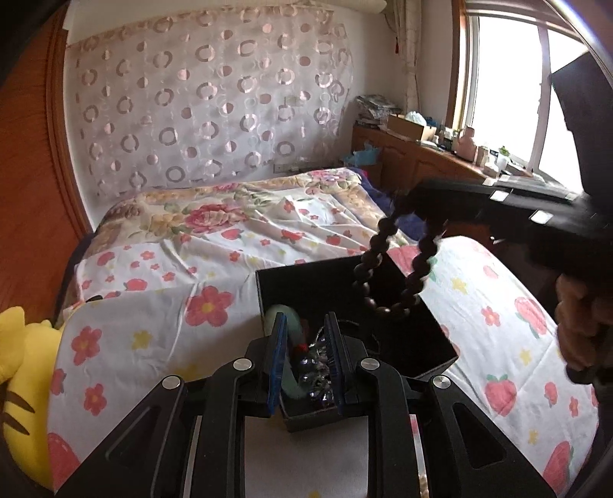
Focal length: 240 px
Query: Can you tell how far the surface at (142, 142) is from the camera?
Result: Close to 130 centimeters.
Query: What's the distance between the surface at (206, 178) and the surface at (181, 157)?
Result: Estimated: 28 centimeters.
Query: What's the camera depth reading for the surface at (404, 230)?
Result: Roughly 91 centimeters from the viewpoint.
